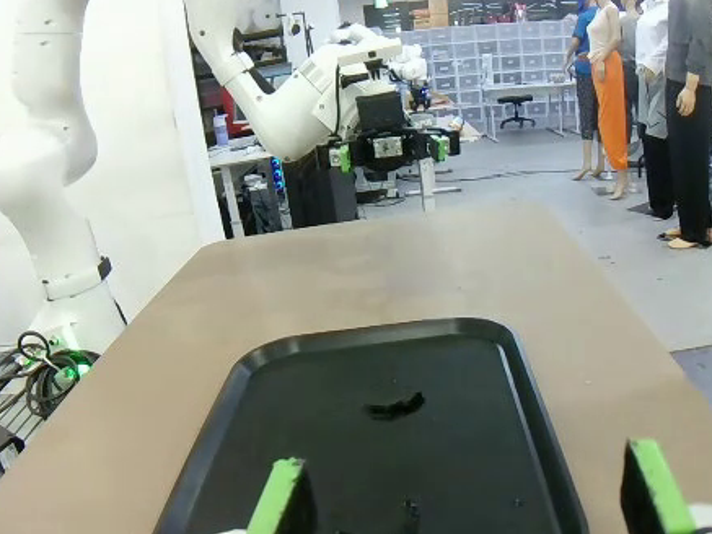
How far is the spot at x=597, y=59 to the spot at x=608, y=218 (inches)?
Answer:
45.9 inches
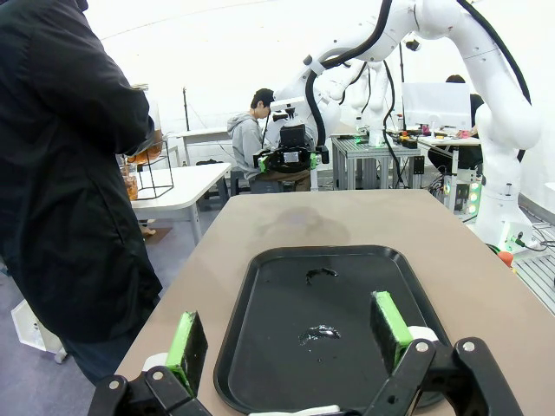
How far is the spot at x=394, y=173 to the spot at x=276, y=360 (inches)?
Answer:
92.3 inches
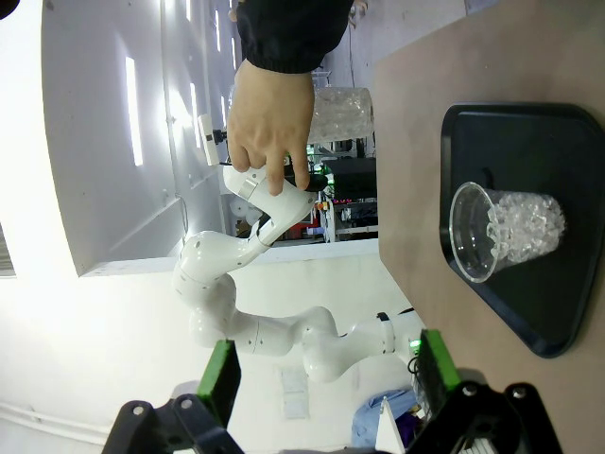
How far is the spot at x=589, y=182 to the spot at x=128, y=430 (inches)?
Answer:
15.3 inches
